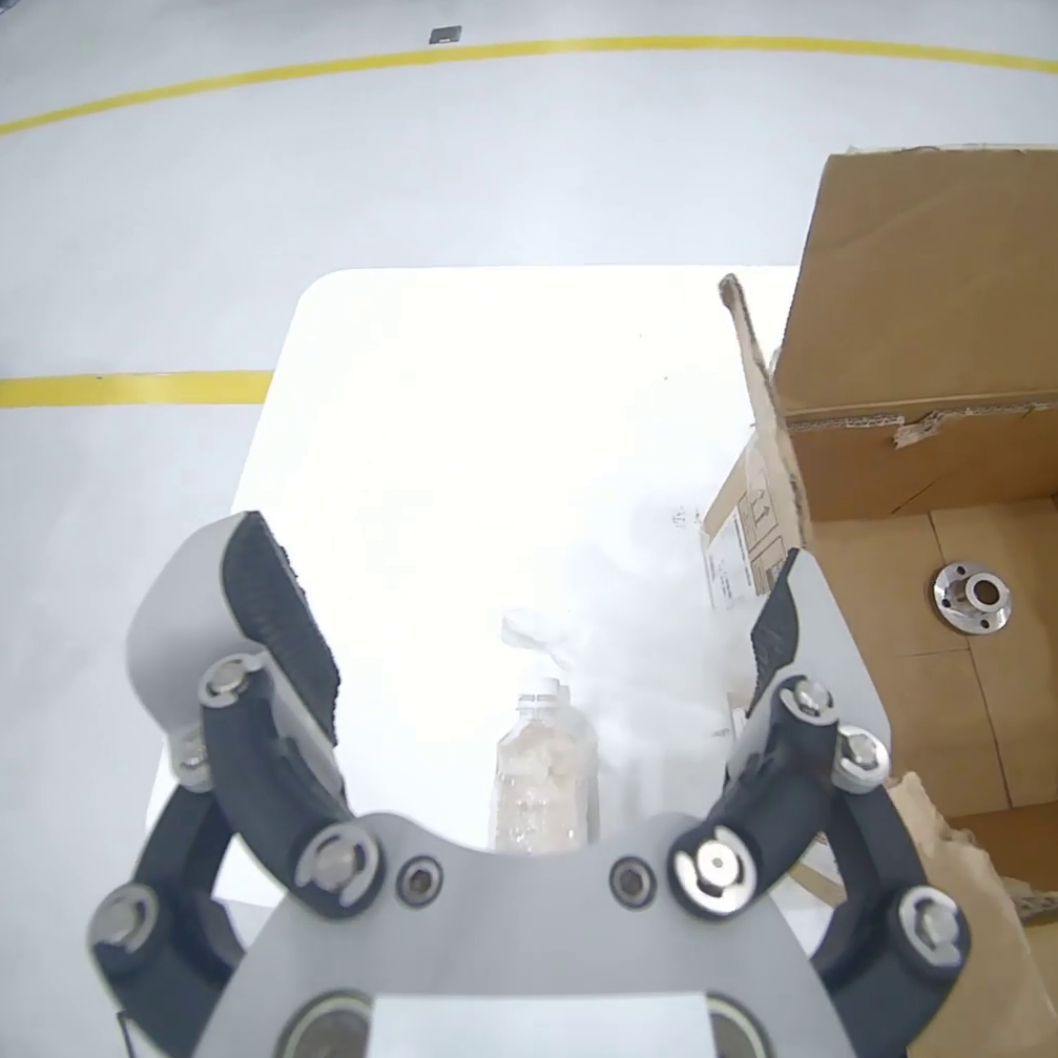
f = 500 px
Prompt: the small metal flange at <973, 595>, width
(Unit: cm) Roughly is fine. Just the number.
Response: 6

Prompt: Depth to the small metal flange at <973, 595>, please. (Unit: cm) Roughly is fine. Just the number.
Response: 36

